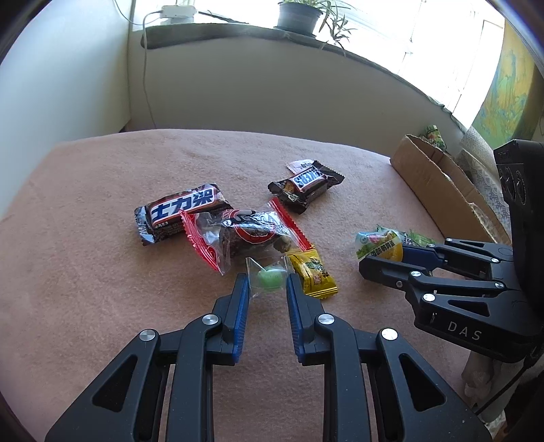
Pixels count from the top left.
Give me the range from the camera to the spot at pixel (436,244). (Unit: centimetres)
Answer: 13.5
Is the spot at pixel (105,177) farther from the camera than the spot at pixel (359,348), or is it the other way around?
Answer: spot at pixel (105,177)
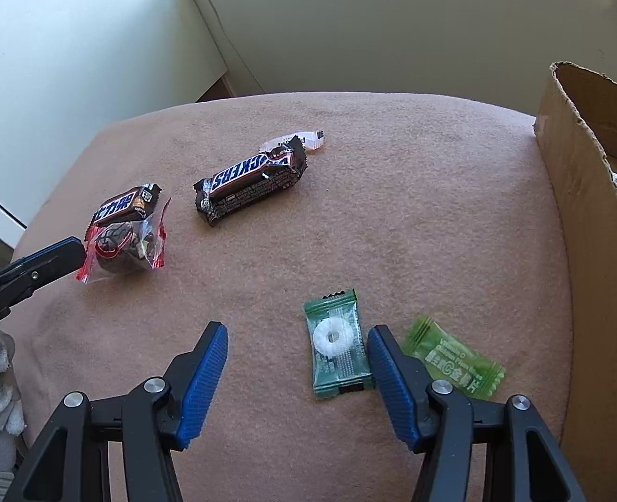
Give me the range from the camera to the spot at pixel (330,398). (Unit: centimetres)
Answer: 11.1
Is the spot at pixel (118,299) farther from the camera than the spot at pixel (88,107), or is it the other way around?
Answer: spot at pixel (88,107)
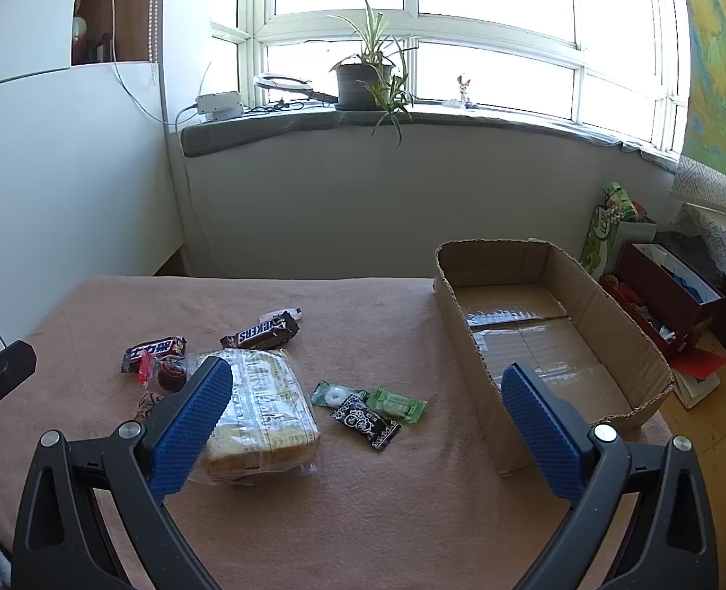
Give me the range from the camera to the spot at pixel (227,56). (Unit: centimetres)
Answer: 100.6
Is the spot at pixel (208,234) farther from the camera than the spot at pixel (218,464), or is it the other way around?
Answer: spot at pixel (208,234)
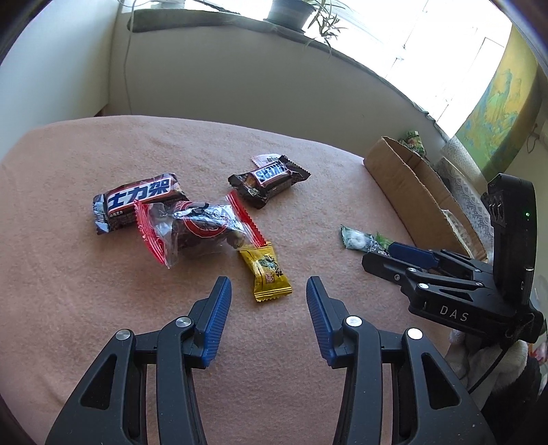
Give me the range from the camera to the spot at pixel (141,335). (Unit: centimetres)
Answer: 6.9
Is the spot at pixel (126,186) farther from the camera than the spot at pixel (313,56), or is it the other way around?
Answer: spot at pixel (313,56)
